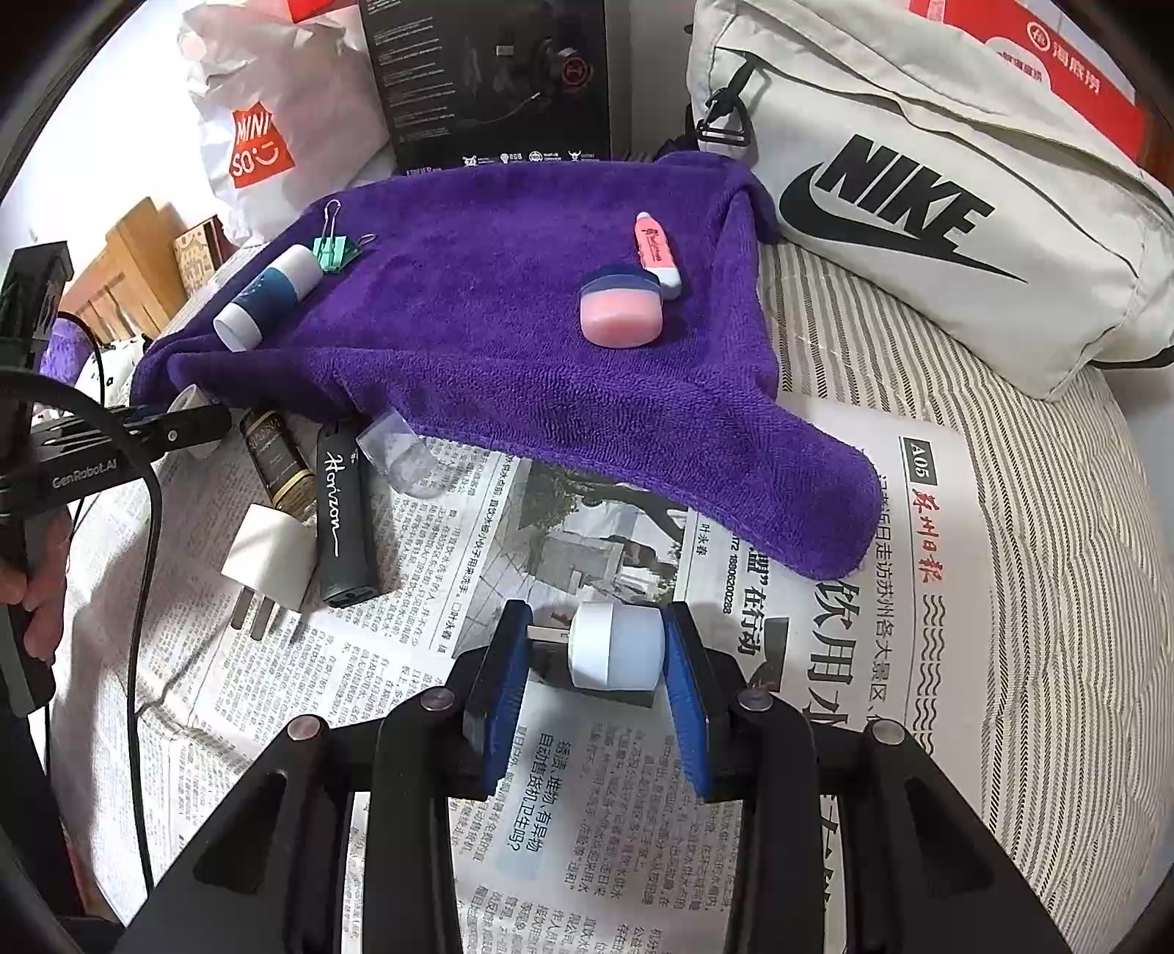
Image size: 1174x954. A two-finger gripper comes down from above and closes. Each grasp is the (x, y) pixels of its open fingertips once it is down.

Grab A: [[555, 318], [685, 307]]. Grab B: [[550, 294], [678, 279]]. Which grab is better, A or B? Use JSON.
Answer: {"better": "A", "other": "slips"}

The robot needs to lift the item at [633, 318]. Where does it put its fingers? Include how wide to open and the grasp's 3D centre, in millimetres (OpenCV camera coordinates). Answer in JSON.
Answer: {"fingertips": [[555, 316], [685, 314]], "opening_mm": 56, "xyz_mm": [10, -80, 183]}

